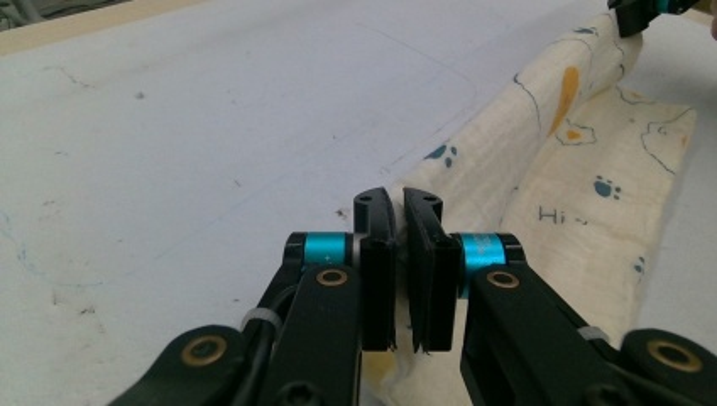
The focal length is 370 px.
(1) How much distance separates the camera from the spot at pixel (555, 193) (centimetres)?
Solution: 21.7 centimetres
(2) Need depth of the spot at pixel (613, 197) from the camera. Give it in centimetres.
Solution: 21.9 centimetres
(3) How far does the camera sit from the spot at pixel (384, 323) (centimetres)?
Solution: 8.3 centimetres
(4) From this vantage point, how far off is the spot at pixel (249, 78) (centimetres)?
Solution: 25.8 centimetres
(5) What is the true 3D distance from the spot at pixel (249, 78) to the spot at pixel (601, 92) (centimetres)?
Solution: 26.1 centimetres
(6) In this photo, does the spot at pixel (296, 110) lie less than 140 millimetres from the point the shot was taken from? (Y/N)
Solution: N
